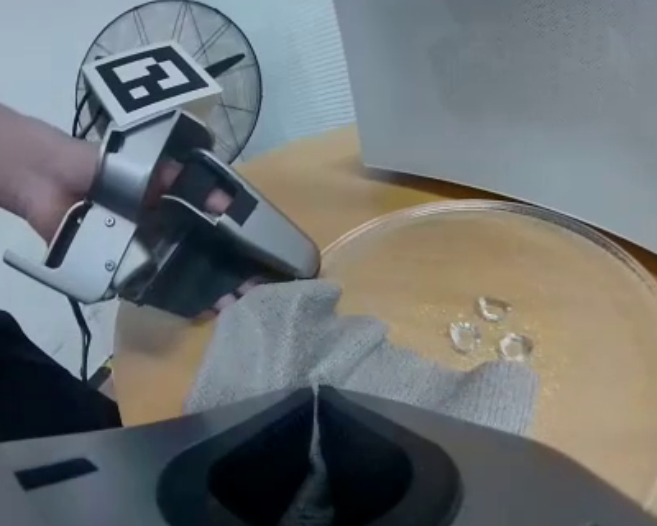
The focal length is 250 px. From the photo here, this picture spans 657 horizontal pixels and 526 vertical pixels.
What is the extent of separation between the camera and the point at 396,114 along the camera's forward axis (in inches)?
9.48

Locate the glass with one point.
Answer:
(592,326)

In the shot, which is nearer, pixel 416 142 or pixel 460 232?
pixel 460 232

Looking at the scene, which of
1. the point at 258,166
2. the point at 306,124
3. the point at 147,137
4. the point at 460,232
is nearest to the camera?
the point at 147,137

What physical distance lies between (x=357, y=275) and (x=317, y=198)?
0.166 m

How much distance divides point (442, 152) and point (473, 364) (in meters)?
0.200

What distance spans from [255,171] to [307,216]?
1.016 feet

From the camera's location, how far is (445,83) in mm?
183

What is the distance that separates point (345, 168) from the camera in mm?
384

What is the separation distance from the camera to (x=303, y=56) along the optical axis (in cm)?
81.3

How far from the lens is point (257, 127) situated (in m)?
1.105

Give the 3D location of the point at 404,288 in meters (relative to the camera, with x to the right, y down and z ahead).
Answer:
(0.051, 0.017, 0.163)

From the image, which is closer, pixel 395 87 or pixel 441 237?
pixel 441 237

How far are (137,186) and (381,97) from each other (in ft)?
0.818

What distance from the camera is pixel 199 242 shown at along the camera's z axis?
0.148 metres

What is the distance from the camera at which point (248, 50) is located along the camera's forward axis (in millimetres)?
750

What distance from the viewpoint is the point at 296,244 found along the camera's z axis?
15.3cm

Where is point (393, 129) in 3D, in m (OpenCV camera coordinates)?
(0.073, -0.149, 0.255)

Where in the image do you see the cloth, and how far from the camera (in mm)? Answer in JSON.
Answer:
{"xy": [339, 354], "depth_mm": 120}
